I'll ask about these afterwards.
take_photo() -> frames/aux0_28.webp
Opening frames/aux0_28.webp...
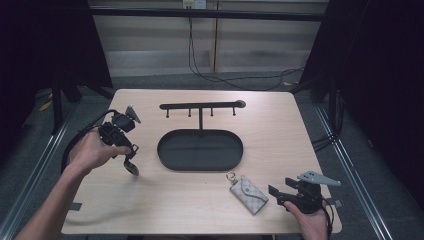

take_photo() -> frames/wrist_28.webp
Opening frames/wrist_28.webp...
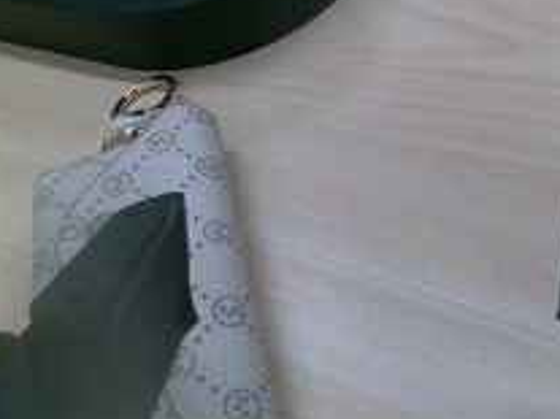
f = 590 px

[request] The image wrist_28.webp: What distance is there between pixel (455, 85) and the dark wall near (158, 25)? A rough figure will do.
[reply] 11 cm
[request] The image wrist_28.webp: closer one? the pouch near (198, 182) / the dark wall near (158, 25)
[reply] the pouch
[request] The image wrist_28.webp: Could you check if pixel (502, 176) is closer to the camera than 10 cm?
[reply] nope
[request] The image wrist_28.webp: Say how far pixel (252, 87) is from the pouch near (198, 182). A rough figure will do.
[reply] 7 cm
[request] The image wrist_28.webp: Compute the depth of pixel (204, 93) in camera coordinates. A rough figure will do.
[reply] 23 cm
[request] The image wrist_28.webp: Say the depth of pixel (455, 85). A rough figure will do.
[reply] 20 cm
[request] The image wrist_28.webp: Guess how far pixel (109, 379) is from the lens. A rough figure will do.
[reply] 7 cm
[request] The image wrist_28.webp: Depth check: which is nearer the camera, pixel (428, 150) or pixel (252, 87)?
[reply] pixel (428, 150)
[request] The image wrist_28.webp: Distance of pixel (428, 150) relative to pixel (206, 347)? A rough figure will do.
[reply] 10 cm
